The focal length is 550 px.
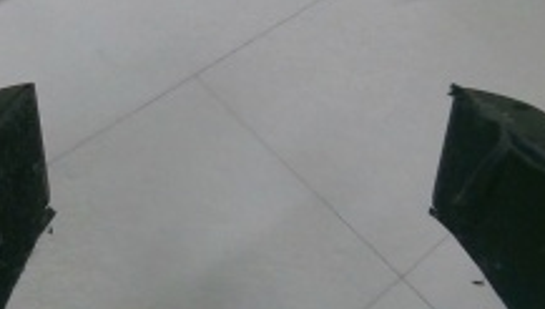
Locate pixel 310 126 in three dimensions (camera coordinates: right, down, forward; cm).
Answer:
(1.1, -0.9, 17.8)

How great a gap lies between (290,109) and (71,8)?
0.305ft

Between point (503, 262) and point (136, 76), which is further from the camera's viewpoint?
point (136, 76)

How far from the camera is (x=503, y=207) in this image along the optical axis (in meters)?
0.094

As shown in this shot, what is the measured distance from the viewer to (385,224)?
161mm

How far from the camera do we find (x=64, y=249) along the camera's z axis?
148mm

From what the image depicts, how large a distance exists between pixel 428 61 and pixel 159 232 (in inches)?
4.32

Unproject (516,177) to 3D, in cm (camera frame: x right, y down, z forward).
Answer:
(3.8, 0.4, 9.1)

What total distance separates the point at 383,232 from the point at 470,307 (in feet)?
0.096

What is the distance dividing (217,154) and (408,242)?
2.42 inches

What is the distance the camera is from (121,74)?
18.4 centimetres

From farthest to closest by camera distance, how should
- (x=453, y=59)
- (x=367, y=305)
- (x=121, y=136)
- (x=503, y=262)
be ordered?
(x=453, y=59) > (x=121, y=136) > (x=367, y=305) > (x=503, y=262)

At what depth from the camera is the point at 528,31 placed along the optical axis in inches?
8.15

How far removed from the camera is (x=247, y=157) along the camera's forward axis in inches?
6.68

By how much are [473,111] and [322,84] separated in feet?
0.293

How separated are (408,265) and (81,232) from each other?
9.2 centimetres

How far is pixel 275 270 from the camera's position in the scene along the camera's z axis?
150 mm

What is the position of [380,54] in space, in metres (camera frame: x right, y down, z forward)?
(0.037, -0.035, 0.197)

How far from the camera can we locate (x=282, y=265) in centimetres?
15.1

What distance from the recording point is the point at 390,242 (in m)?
0.157

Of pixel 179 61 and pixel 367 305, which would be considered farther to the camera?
pixel 179 61

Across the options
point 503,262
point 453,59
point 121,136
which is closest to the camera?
point 503,262

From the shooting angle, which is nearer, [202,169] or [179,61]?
[202,169]
